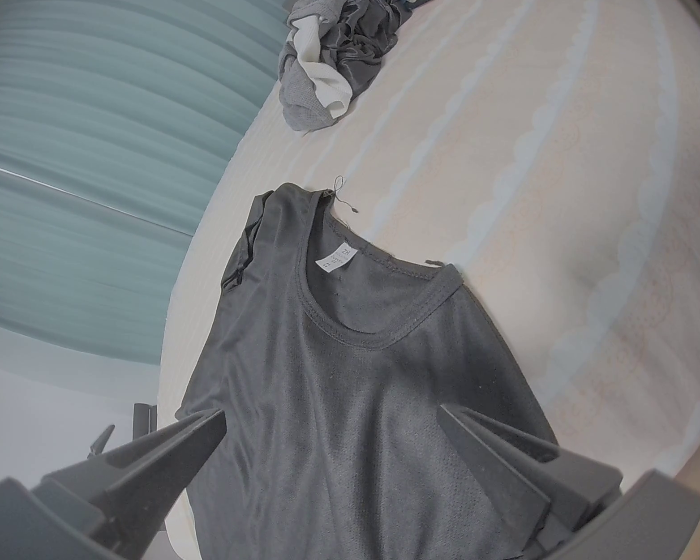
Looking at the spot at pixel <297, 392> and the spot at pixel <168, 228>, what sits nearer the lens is the spot at pixel <297, 392>.
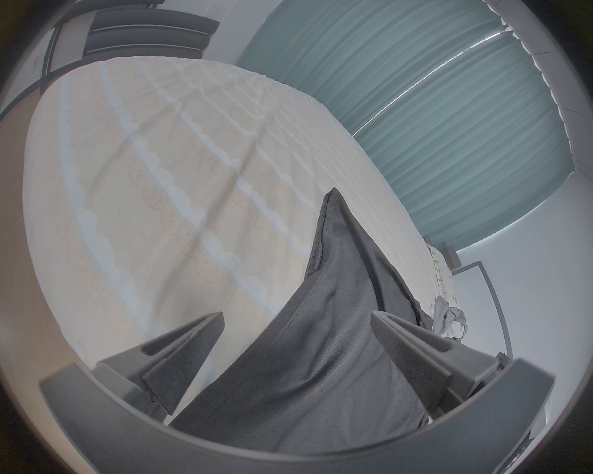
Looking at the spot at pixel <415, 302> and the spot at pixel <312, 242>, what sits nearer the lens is the spot at pixel <312, 242>.
